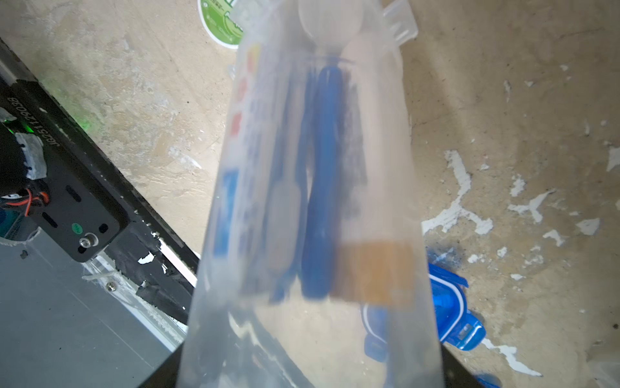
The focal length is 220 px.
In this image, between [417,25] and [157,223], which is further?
[157,223]

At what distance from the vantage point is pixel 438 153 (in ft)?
0.523

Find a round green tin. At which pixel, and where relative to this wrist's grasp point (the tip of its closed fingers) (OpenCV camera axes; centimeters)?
(220, 26), offset (-5.9, -15.2, 4.7)

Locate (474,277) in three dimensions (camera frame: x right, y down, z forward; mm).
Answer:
(141, 67, 185)

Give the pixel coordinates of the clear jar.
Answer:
(312, 208)

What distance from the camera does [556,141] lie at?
150mm

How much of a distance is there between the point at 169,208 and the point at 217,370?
16.8 centimetres

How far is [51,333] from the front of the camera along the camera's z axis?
247 mm

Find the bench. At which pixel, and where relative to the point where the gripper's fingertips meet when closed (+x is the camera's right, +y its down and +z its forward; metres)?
(503, 100), offset (0.130, -0.109, 0.051)

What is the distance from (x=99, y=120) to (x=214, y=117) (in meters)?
0.099

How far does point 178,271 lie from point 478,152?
274 mm

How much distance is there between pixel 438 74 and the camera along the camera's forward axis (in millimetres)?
146

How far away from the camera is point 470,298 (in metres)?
0.191

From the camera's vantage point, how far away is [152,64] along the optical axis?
6.35 inches

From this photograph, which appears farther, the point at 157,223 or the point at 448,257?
the point at 157,223

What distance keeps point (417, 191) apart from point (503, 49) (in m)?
0.098

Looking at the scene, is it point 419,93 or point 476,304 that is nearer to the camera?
point 419,93

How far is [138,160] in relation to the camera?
0.604ft

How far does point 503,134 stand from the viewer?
0.498 ft

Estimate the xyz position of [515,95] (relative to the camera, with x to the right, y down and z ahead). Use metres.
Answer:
(0.138, -0.061, 0.145)
